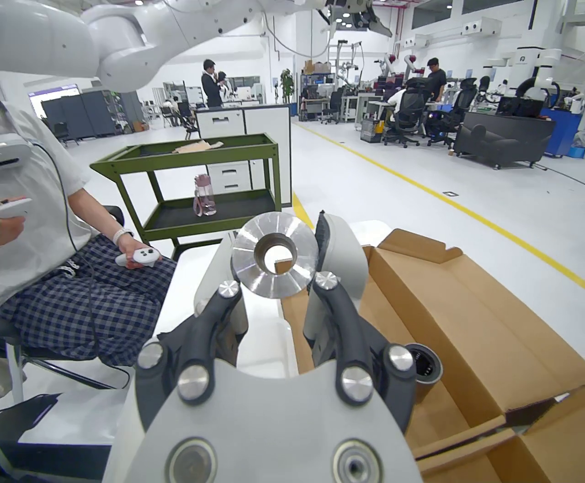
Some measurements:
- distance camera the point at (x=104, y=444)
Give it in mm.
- roughly 432 mm
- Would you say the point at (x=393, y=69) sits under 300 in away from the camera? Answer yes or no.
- yes
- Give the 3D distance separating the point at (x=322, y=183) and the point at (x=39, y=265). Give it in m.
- roughly 2.337 m
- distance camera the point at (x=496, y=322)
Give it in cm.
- roughly 35.9 cm
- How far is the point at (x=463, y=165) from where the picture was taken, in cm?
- roughly 278.5 cm
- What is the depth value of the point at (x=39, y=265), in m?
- roughly 0.519 m
